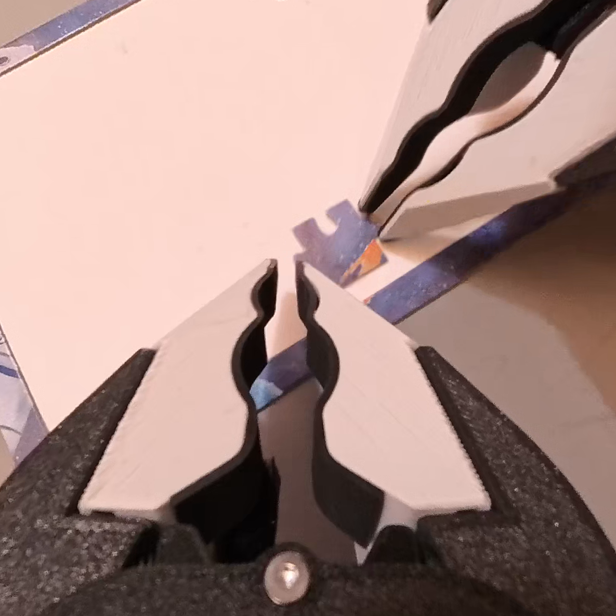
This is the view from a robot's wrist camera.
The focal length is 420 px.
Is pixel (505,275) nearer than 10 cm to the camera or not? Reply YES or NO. NO.
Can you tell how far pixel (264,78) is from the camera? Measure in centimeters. The depth is 19.2 cm.
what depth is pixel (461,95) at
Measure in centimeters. It's about 13.0 cm away.
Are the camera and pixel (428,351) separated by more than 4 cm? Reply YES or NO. YES.
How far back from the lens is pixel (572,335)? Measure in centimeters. 16.0 cm from the camera.
